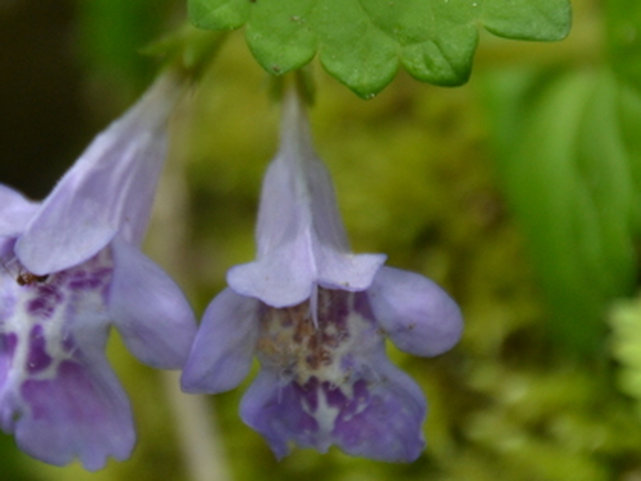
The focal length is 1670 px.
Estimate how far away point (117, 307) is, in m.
0.086
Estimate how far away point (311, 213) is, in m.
0.090
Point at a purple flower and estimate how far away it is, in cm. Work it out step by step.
Pixel: (72, 295)
Edge pixels: (34, 457), (162, 77)
Span in the image = √((162 - 34)² + (457 - 77)²) = 401 px
Real span ≈ 2.1 cm
Depth = focal length × real span / span in the image = 1670 × 2.1 / 401 = 8.7 cm
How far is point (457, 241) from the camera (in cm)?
12.2
